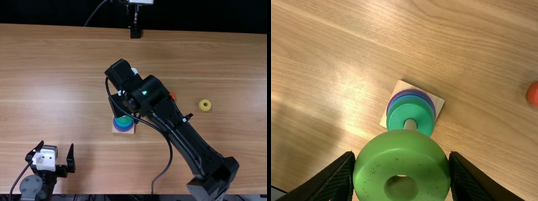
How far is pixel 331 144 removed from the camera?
0.31 metres

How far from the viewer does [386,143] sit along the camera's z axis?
8.2cm

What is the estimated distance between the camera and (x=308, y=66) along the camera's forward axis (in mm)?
293

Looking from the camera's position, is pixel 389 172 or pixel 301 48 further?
pixel 301 48

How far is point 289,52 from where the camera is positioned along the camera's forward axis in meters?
0.29

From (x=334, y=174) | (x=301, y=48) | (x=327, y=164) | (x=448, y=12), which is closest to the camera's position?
(x=334, y=174)

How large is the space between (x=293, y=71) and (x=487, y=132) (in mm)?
369

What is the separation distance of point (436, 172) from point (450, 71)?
0.22 metres

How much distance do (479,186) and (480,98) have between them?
248mm

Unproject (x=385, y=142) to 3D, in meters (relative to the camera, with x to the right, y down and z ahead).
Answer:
(-0.008, 0.021, 0.083)

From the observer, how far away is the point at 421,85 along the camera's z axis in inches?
11.11

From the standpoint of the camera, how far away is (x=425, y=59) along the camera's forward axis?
276 millimetres

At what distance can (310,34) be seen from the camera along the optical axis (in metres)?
0.28

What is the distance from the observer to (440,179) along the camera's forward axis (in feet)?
0.27

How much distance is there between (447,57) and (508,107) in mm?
135

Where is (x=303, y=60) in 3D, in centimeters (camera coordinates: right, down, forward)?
(-18.0, -7.4, 29.2)

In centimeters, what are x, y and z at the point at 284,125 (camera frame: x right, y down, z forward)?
(-22.8, 4.8, 31.1)

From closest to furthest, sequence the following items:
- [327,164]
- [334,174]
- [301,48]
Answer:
1. [334,174]
2. [301,48]
3. [327,164]

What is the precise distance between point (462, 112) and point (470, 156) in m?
0.08

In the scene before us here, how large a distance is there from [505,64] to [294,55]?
37.1 cm

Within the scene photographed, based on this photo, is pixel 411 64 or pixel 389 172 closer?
pixel 389 172

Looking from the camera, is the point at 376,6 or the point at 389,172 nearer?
the point at 389,172

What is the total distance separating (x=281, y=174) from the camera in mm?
325
